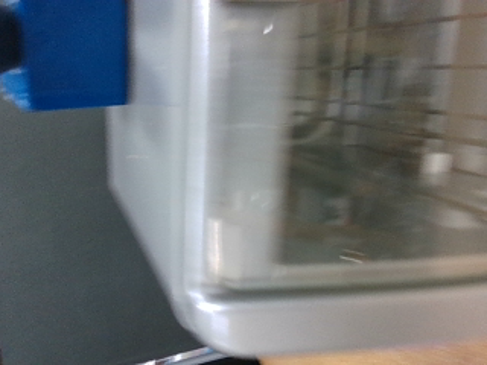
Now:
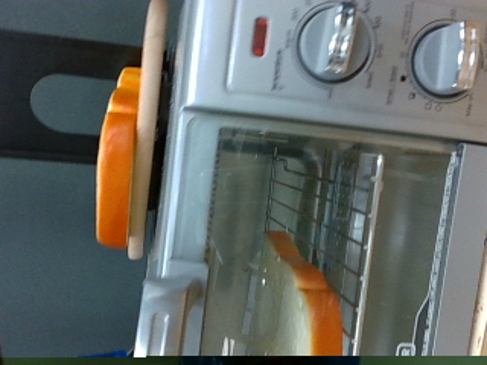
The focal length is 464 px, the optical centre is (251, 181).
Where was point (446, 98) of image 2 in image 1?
out of view
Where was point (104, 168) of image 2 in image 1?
out of view
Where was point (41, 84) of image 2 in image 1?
out of view
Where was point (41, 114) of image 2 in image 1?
out of view
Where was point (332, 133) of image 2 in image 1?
out of view
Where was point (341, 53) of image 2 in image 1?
out of view
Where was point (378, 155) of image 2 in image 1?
out of view
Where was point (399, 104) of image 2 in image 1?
out of view
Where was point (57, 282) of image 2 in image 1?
out of view
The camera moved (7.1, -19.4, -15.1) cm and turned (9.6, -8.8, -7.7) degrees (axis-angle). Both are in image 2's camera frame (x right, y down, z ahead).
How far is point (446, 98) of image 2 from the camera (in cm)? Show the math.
Match in image 1: out of view, so can't triangulate
Depth by eye ≈ 25.1 cm
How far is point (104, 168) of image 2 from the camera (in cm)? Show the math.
Match in image 1: out of view, so can't triangulate
Depth by eye ≈ 29.1 cm
